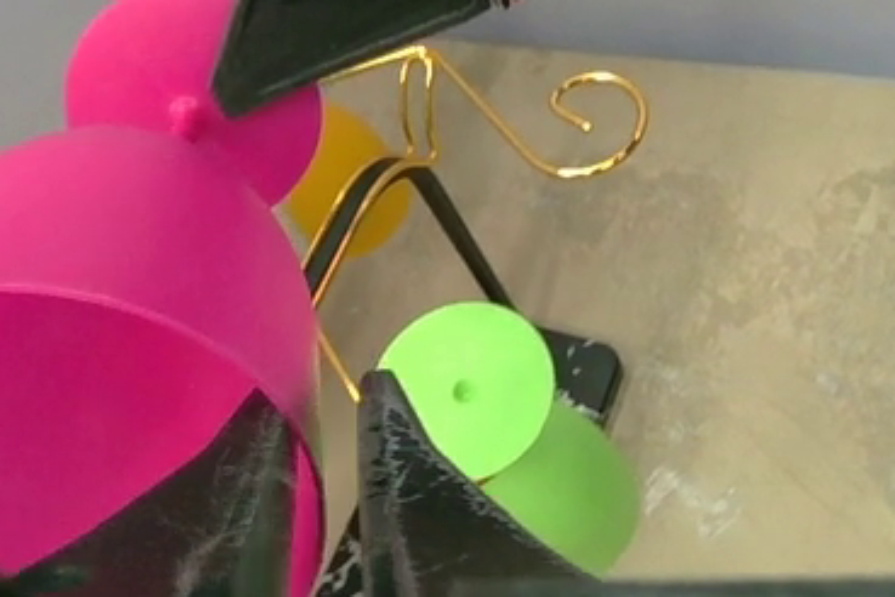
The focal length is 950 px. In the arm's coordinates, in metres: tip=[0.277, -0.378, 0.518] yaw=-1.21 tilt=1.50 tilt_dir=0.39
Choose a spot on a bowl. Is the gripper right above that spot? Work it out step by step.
Bowl: at (30, 345)
Going straight down, the gripper lands at: (328, 390)
Gap right in the image: about -0.070 m
Gap up in the image: about 0.027 m
Image right, in the arm's axes = (cos(yaw), sin(yaw)) = (cos(-1.21), sin(-1.21)) = (0.353, -0.936)
Image up, in the arm's axes = (-sin(yaw), cos(yaw)) = (0.936, 0.353)
Move = gap right * image right + gap up * image up = -0.070 * (0.353, -0.936) + 0.027 * (0.936, 0.353) = (0.001, 0.075) m
Goal = tip + move = (0.277, -0.378) + (0.001, 0.075) = (0.278, -0.303) m
Distance to move = sqrt(0.001^2 + 0.075^2) = 0.075 m
Lined up (within 0.02 m)? 0.075 >= 0.02, so no
